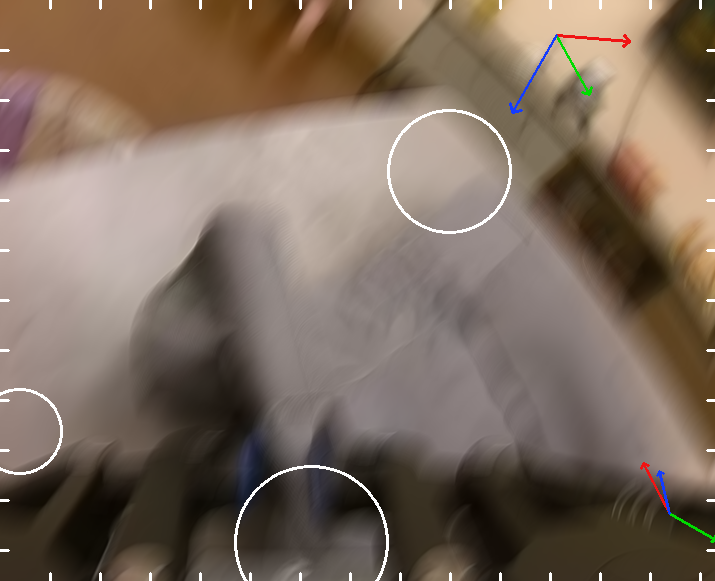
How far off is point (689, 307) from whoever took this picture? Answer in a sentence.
From the lens, point (689, 307) is about 143.6 cm away.
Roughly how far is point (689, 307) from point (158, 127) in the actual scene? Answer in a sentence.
Point (689, 307) and point (158, 127) are 161.6 cm apart.
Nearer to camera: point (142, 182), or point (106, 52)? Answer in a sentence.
Of point (142, 182) and point (106, 52), nearest the camera position is point (142, 182).
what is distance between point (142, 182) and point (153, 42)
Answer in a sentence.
Point (142, 182) and point (153, 42) sit about 127.9 cm from each other.
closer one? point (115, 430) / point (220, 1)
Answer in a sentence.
Between point (115, 430) and point (220, 1), the one more in the foreground is point (115, 430).
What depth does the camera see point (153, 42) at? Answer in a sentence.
Looking through the camera, point (153, 42) is about 125.1 cm away.
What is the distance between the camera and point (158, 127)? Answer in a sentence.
The photo places point (158, 127) at a depth of 106.8 cm.
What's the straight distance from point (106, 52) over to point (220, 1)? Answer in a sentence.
The estimated distance from point (220, 1) to point (106, 52) is 68.6 cm.
